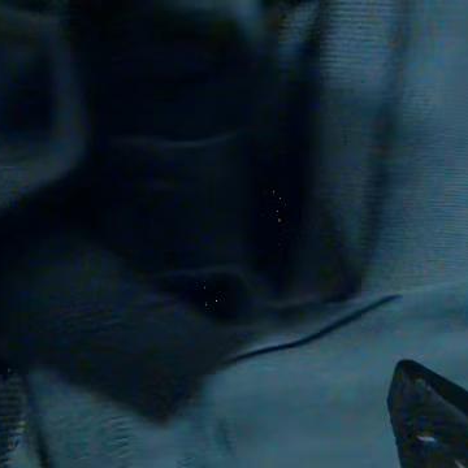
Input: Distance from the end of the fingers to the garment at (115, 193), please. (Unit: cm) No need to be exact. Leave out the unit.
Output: 5
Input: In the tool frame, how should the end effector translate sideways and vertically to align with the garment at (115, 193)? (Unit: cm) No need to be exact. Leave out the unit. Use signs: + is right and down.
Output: [-2, -4]
